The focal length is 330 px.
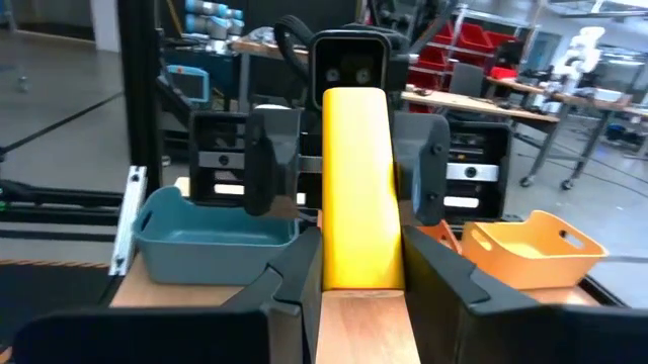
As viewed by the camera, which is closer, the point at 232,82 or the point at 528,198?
the point at 232,82

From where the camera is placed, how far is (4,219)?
0.476 metres

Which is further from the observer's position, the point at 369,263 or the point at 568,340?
the point at 369,263

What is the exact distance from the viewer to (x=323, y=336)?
0.389 m

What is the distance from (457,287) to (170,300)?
1.360 feet

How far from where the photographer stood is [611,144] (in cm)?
535.1

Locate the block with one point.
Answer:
(360, 173)

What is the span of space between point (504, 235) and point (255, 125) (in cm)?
61.7

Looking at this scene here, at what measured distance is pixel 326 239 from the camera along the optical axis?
10.0 centimetres

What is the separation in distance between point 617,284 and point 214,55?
3.046 metres

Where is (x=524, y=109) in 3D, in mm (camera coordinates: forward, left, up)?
(3426, -2098, 780)

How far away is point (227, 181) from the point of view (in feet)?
0.629

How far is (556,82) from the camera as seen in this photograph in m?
3.158

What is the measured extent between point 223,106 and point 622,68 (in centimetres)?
446.6

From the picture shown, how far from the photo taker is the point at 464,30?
4257mm

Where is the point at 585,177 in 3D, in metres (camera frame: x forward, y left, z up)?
(4.071, -3.263, 0.077)

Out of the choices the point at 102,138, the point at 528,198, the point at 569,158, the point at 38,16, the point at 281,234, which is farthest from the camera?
the point at 38,16

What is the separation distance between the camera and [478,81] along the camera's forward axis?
3.785 metres
